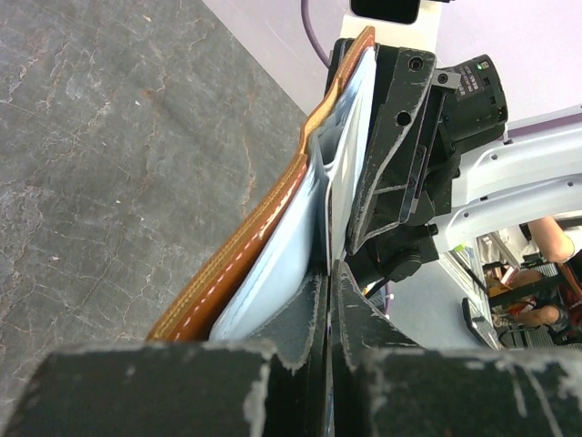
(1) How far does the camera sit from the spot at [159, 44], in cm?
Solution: 48.5 cm
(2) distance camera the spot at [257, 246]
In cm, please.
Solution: 10.9 cm
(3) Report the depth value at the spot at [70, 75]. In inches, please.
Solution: 14.7 in
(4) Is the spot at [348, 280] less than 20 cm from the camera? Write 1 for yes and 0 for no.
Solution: 1
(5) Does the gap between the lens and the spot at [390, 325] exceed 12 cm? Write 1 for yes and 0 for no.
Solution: 0
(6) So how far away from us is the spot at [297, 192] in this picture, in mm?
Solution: 121 mm
